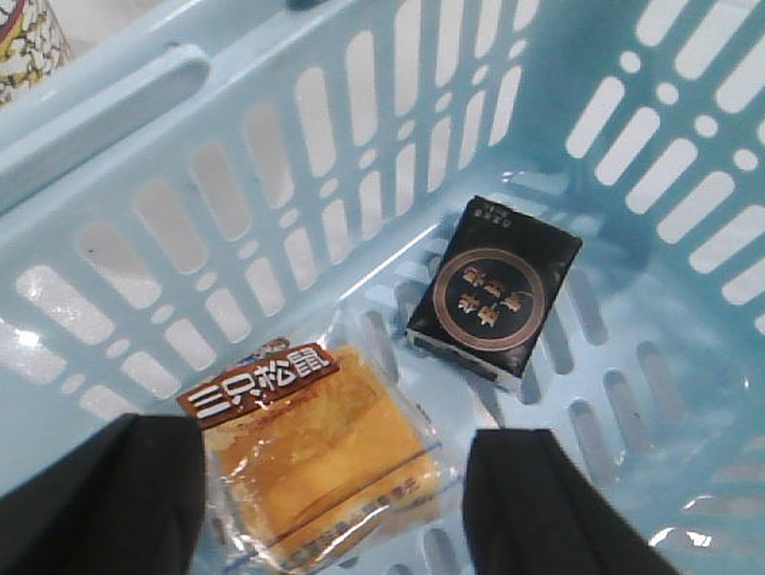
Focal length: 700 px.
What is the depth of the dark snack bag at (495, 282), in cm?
32.4
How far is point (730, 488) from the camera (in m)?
0.28
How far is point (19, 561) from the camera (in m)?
0.07
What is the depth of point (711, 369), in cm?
32.1
